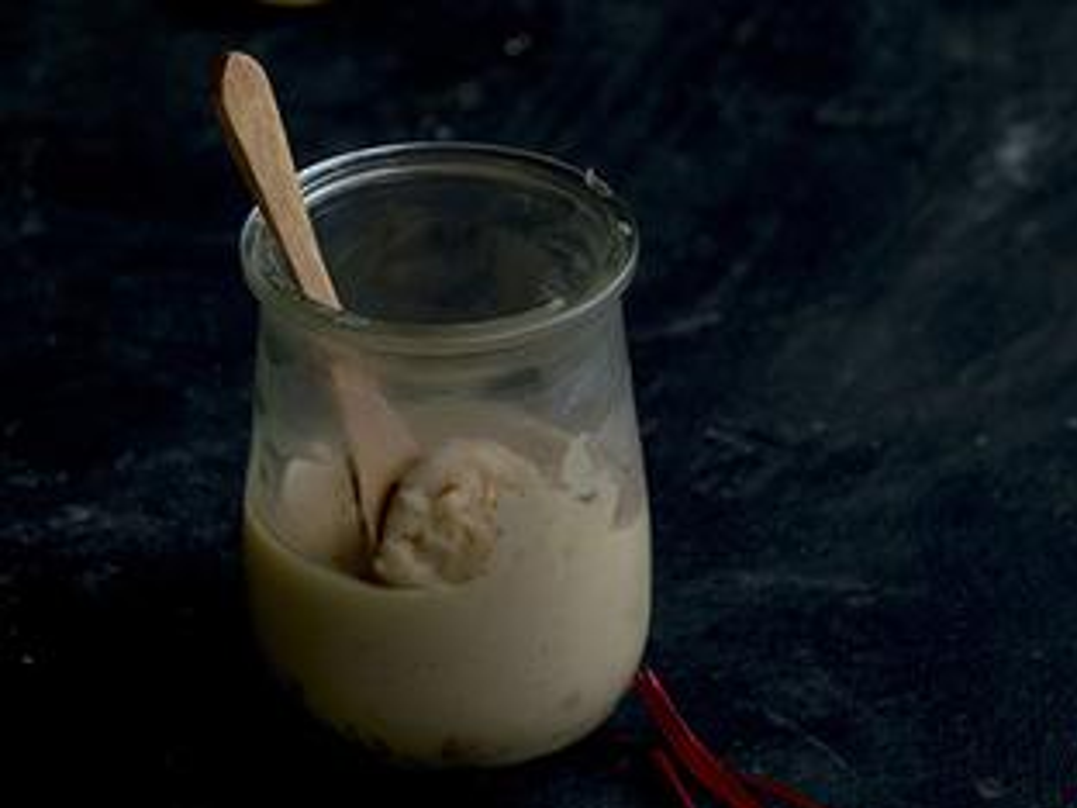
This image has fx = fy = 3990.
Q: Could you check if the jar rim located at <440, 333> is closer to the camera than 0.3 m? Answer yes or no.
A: no
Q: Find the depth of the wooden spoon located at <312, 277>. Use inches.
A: Looks like 26.1 in.
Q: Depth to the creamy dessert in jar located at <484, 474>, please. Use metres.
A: I'd say 0.664 m.
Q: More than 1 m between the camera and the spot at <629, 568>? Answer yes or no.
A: no
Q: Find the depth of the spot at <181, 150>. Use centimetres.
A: That's 86.7 cm.
